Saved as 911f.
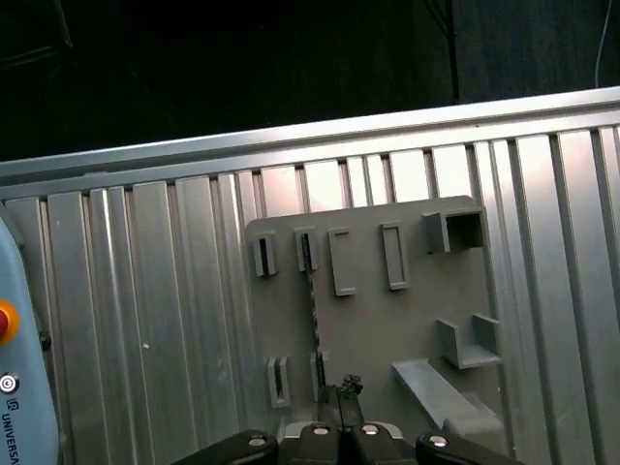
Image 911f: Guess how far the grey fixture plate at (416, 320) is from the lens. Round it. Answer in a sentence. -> The camera is 34 cm from the grey fixture plate at (416, 320).
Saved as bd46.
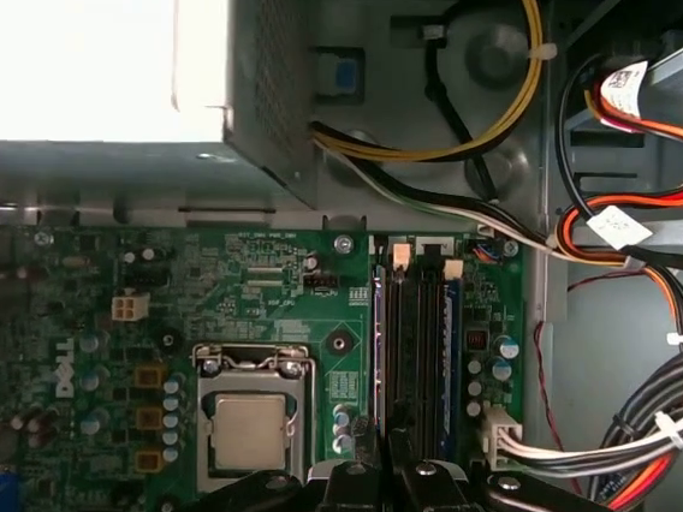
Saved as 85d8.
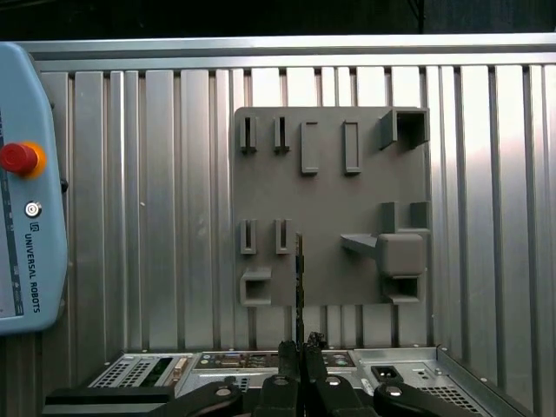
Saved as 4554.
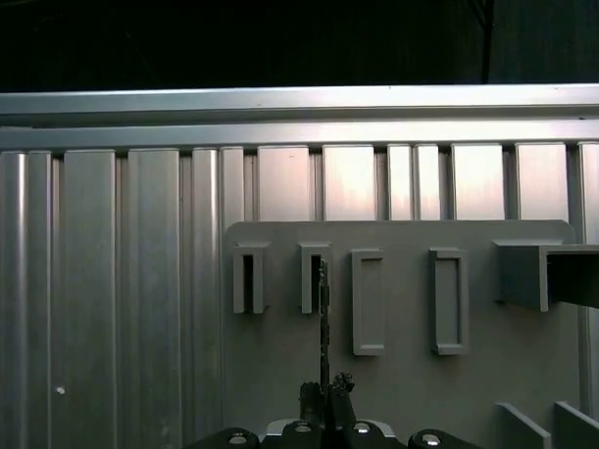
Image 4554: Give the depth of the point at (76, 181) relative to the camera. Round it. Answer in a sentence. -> It's about 23 cm away.
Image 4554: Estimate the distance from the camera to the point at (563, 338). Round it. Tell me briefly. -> About 23 cm from the camera.
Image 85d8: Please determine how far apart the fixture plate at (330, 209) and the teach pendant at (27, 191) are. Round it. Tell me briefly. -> Close to 31 cm.
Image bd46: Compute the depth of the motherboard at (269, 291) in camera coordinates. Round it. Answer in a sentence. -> I'd estimate 21 cm.
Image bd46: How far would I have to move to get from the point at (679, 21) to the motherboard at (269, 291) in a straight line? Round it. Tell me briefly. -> About 17 cm, straight-line.
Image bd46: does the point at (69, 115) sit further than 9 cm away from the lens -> no
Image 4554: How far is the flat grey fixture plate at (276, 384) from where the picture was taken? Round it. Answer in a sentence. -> I'd estimate 23 cm.
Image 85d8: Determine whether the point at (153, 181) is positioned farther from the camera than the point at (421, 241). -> yes
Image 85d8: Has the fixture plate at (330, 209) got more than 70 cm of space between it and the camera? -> no
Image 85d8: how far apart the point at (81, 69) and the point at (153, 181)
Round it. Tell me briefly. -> Roughly 15 cm in a straight line.
